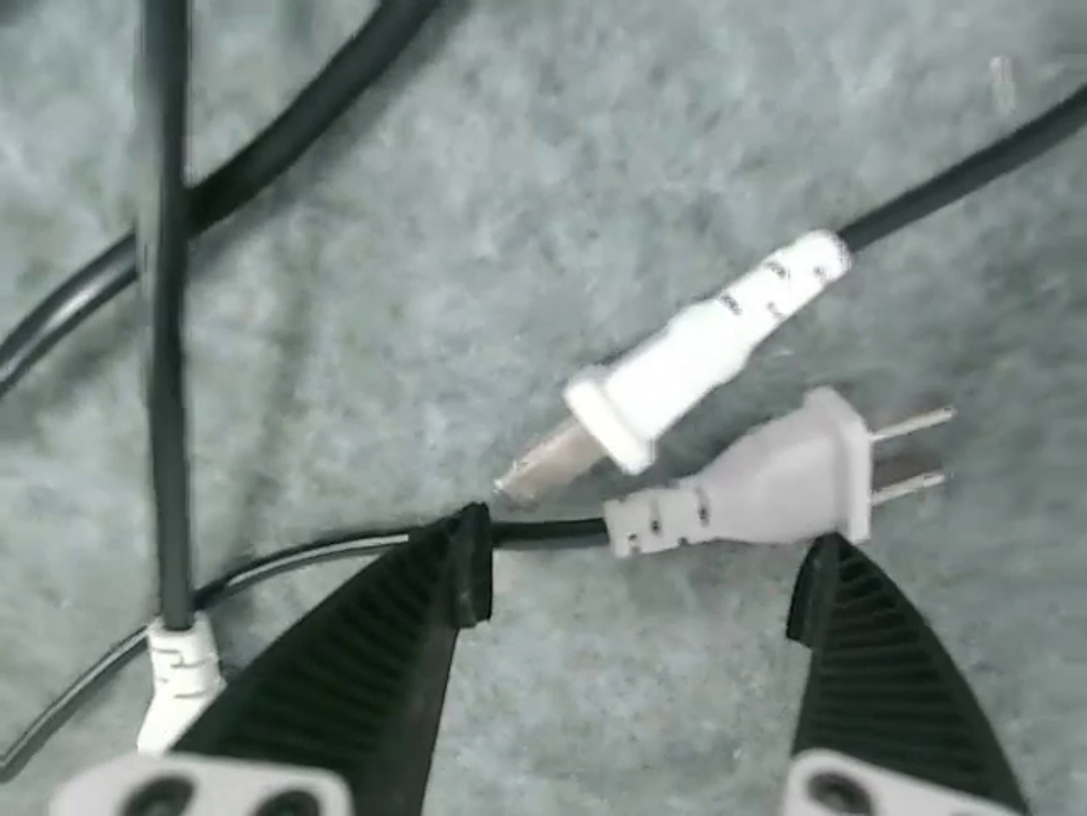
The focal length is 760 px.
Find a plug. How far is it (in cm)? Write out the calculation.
Pixel: (788, 475)
Edge pixels: (774, 419), (781, 543)
Size in pixels = √((781 − 774)² + (543 − 419)²) = 124 px
Physical size ≈ 1.9 cm
Distance = focal length × physical size ÷ size in pixels = 760 × 1.9 ÷ 124 = 11.6 cm
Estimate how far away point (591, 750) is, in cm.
14.5
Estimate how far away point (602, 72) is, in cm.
9.3
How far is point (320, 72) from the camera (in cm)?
9.3
